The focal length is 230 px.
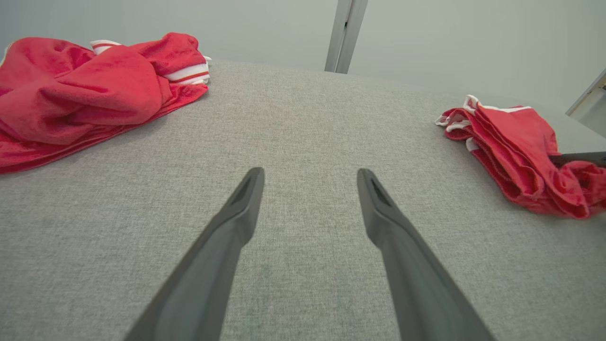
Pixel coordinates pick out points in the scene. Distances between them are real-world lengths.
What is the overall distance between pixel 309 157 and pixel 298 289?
115 mm

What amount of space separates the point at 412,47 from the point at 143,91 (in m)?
0.734

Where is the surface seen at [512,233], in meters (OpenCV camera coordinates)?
(0.182, 0.061, 0.195)

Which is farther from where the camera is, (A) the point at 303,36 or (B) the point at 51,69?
(A) the point at 303,36

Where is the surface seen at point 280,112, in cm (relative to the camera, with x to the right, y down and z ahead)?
(-2.6, -5.9, 26.8)

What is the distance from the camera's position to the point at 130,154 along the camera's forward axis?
0.193 metres

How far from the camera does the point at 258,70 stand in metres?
0.366

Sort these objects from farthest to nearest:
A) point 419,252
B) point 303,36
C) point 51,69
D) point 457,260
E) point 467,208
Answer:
point 303,36
point 51,69
point 467,208
point 457,260
point 419,252

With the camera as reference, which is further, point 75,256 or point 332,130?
point 332,130

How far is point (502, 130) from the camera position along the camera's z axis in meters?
0.225

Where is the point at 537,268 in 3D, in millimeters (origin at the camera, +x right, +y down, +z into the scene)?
(189, 85, 177)

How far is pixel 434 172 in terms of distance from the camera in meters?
0.231

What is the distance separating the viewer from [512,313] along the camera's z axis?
0.502ft

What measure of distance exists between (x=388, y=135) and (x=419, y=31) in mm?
579

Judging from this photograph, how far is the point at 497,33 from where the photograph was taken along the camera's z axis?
678 millimetres

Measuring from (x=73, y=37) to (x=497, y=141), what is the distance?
0.945m

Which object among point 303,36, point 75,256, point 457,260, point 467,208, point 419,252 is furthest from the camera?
point 303,36

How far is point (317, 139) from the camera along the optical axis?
240 millimetres

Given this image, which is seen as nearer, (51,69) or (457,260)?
(457,260)

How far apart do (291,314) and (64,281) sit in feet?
0.434

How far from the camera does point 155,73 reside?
22.7 centimetres

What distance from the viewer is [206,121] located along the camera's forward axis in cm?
23.7

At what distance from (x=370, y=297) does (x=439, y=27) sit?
0.783 m
